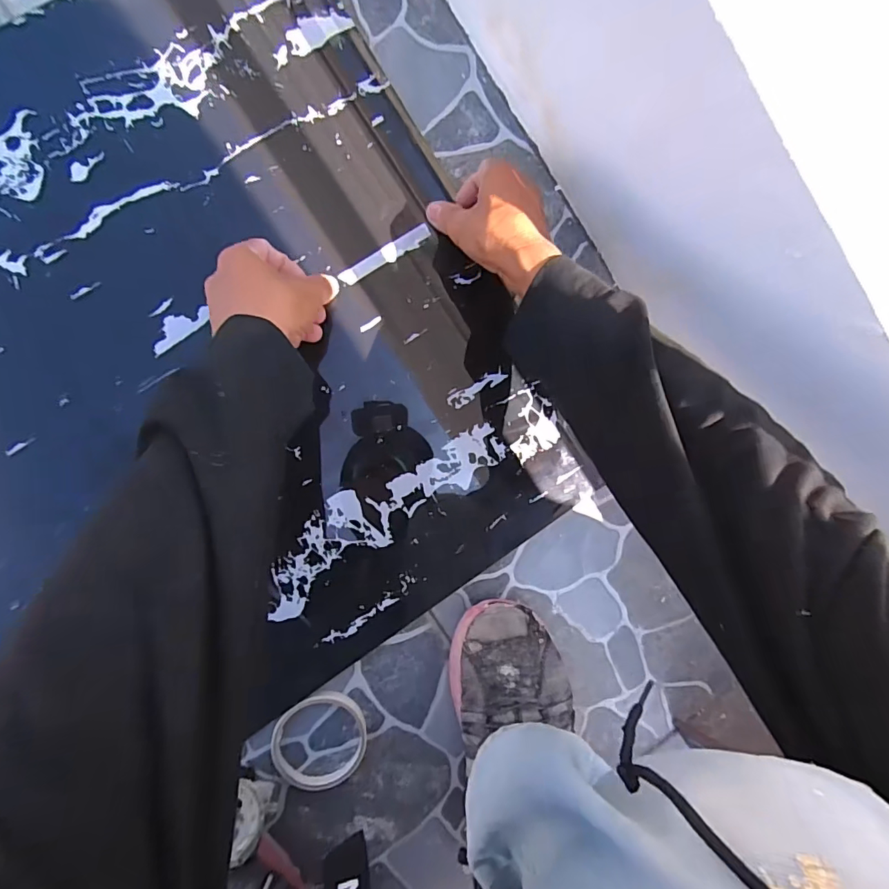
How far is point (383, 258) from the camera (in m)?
0.444
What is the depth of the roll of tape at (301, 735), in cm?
45.7
